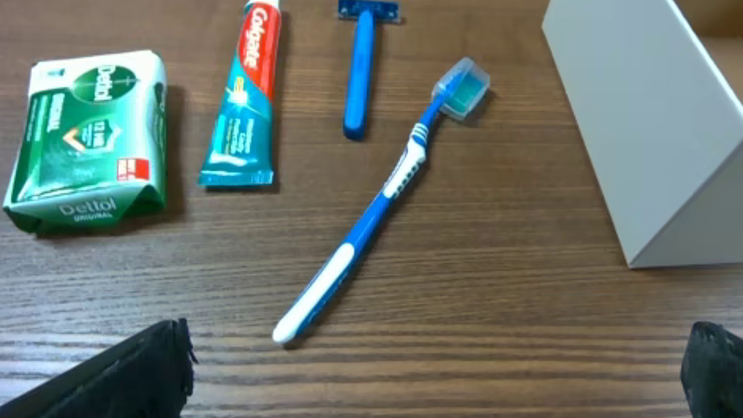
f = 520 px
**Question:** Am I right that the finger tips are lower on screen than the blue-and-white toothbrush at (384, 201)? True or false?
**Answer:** True.

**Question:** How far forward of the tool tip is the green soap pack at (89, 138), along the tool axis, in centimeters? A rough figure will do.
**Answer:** Around 13 cm forward.

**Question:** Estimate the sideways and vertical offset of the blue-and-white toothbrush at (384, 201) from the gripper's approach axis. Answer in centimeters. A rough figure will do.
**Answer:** Aligning the claw with the blue-and-white toothbrush at (384, 201) in the tool frame takes 3 cm to the left and 5 cm down.

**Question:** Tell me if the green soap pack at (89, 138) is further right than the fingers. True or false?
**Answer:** False.

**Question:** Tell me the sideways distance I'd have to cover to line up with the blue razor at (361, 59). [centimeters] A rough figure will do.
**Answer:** Roughly 5 cm to the left for the blue razor at (361, 59).

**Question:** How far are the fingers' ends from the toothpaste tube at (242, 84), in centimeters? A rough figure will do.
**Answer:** 22 cm, roughly.

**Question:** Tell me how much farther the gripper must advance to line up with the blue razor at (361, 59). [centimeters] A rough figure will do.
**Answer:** That'd be 22 cm.

